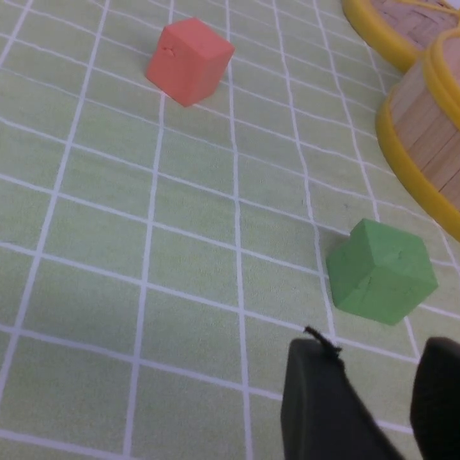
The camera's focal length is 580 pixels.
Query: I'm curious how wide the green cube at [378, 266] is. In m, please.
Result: Close to 0.053 metres.
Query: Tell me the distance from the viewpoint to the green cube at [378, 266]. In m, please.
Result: It's roughly 0.270 metres from the lens.
